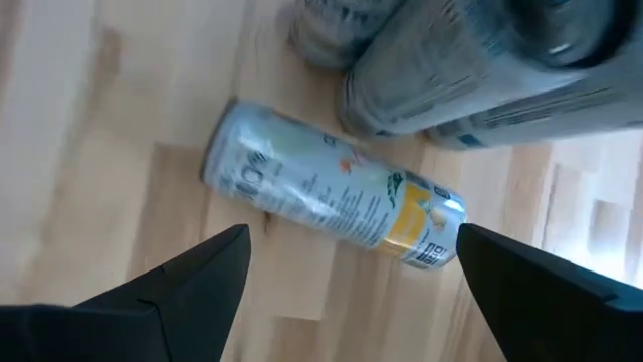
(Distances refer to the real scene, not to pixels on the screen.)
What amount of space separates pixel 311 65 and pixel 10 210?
0.678ft

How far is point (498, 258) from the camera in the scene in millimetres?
84

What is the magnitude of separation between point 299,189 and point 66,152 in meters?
0.148

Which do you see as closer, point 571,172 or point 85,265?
point 85,265

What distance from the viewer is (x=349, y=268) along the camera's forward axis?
23.7 cm

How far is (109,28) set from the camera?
202 millimetres

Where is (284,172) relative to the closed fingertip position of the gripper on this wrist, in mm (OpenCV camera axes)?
(-34, -23, 66)

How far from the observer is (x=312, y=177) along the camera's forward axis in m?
0.178

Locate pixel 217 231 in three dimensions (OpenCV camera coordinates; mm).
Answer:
(-74, 34, 217)

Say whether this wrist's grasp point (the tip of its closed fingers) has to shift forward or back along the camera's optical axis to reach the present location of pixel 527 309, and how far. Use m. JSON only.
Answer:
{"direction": "back", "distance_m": 0.034}

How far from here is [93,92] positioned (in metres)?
0.201

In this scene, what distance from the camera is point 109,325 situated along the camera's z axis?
47mm

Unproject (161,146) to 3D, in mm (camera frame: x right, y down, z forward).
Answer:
(-107, -22, 209)

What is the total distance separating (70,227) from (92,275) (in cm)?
3.2

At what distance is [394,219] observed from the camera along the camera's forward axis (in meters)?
0.189

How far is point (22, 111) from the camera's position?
0.193 m

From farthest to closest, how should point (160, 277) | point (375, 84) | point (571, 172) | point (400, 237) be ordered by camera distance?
point (571, 172) > point (400, 237) > point (375, 84) > point (160, 277)

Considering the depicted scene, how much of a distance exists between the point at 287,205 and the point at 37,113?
0.533 feet

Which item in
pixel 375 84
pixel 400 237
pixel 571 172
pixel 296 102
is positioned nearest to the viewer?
pixel 375 84

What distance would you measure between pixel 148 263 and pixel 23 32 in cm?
15.7

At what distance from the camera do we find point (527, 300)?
75 millimetres

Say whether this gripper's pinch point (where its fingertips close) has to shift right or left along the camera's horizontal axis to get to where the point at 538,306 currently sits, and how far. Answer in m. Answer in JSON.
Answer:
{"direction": "right", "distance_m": 0.036}

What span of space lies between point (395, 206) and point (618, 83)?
10.9 centimetres

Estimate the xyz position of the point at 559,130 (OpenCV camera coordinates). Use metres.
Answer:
(0.105, -0.023, 0.147)

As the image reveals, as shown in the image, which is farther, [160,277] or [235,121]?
[235,121]

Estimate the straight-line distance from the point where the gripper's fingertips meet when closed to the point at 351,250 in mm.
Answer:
132
